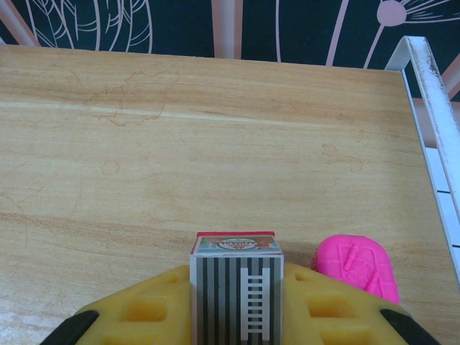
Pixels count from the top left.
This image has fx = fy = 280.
To bring the magenta truck seen at [356, 267] into the middle of the view after focusing on the striped truck seen at [236, 282], should I tell the operator to pan right or left?
(A) left (B) right
B
Horizontally in the camera view, the space between the striped truck seen at [236, 282] and the magenta truck seen at [356, 267] lies on which side of the magenta truck seen at [356, 267], left or right?
(A) right (B) left
B
